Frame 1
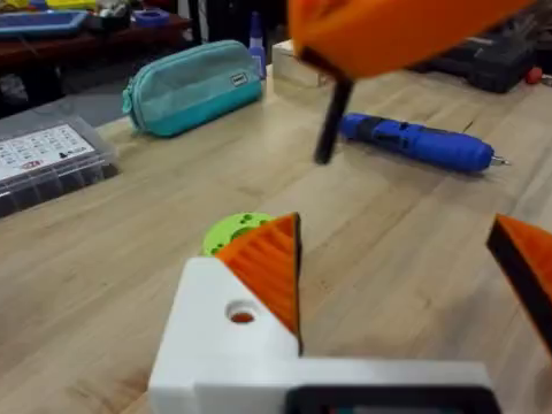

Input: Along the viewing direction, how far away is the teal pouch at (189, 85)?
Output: about 0.628 meters
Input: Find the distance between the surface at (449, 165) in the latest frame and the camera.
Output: about 0.533 meters
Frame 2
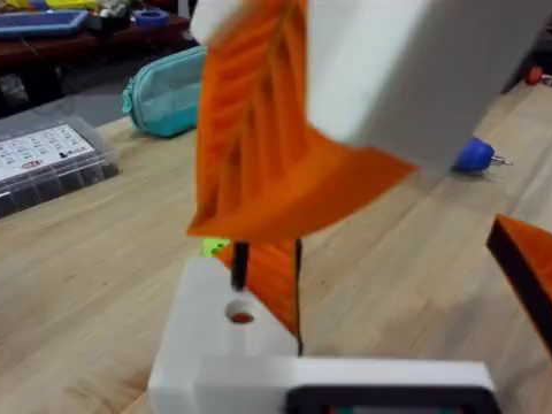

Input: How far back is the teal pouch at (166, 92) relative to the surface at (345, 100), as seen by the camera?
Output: about 0.524 meters
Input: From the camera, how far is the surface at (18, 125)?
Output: about 1.411 meters
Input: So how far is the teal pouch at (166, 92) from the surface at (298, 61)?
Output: about 0.537 meters
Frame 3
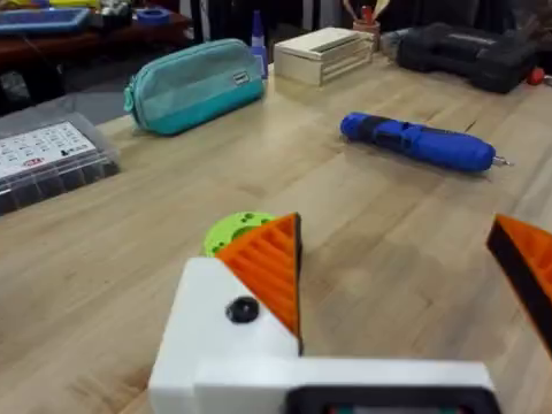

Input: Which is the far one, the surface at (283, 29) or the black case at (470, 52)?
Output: the surface at (283, 29)
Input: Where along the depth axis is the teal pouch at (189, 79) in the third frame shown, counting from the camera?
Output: about 0.623 meters
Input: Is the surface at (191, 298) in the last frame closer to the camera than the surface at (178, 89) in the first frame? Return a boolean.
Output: true
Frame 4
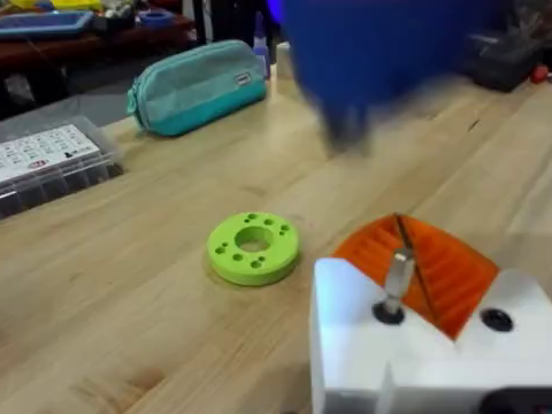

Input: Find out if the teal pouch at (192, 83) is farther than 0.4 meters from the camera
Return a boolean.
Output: true
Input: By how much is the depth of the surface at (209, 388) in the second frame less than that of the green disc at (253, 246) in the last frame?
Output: 0.341 meters
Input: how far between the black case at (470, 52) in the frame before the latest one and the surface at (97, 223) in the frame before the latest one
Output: about 0.702 meters
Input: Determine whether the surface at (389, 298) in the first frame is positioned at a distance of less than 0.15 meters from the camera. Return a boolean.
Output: false
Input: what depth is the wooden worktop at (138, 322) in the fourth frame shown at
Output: about 0.355 meters
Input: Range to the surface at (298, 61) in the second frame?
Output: about 0.106 meters
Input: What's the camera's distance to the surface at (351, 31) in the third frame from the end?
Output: about 0.077 meters
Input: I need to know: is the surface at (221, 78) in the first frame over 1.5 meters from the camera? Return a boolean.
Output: false
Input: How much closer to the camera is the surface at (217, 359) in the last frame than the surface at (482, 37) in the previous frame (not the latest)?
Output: 0.466 meters
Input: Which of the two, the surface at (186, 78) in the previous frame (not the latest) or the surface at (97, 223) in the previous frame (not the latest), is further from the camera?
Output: the surface at (186, 78) in the previous frame (not the latest)
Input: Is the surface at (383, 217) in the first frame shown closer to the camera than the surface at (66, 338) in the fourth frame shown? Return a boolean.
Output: false
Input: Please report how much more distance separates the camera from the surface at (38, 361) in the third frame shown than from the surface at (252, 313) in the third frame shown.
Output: about 0.197 meters
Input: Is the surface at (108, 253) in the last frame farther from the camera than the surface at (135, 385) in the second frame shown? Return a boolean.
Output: true
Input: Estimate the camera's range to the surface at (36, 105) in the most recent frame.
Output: about 1.544 meters
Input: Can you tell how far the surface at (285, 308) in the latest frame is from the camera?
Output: about 0.364 meters
